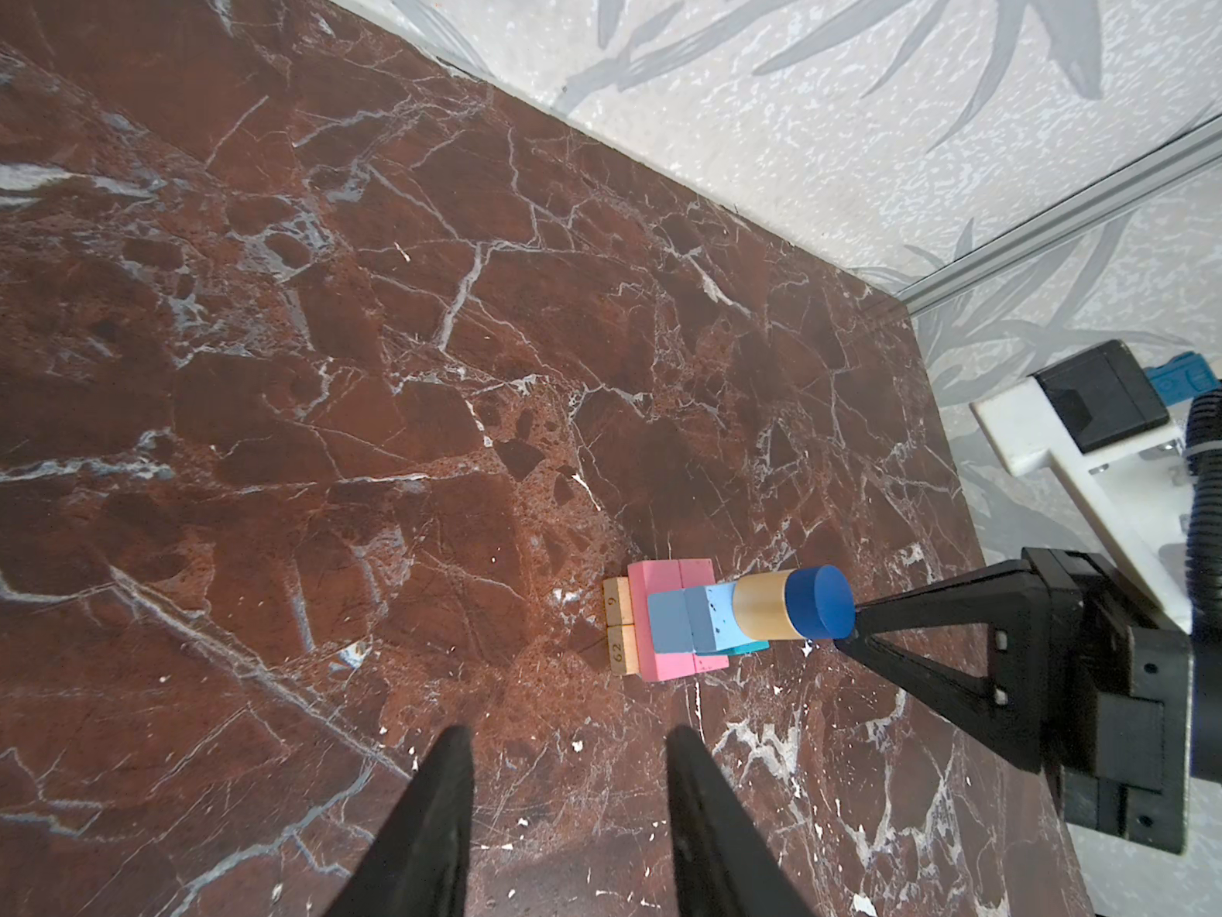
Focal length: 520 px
the dark blue cylinder located at <818, 614> est. width: 3.2 cm
the tan cylinder located at <763, 614> distance from the dark blue cylinder located at <818, 614>: 2.8 cm
the dark blue cylinder located at <818, 614> z-depth: 22.5 cm
